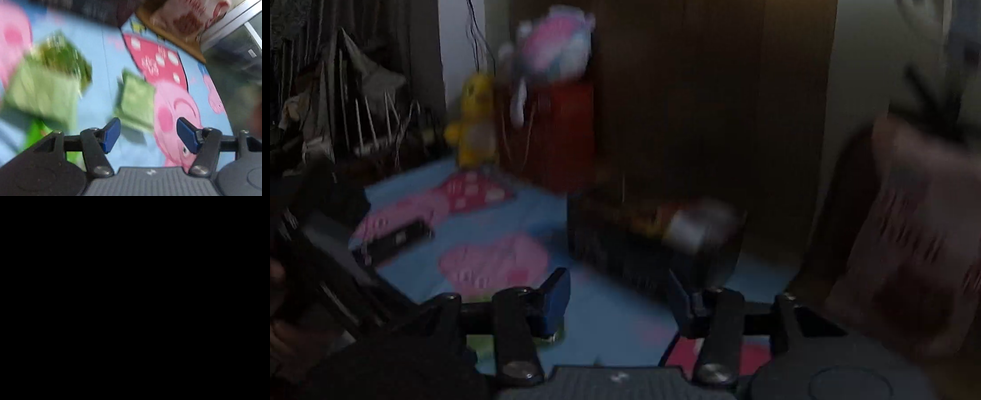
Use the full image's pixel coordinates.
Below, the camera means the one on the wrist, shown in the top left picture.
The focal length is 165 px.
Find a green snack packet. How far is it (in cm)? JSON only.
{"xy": [135, 102], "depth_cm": 22.4}
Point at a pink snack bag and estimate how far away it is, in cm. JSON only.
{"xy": [194, 8], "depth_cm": 43.5}
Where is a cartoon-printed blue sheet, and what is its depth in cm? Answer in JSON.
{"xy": [107, 54], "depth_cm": 25.4}
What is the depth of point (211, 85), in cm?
53.5
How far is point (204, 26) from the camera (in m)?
0.509
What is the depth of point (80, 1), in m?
0.228
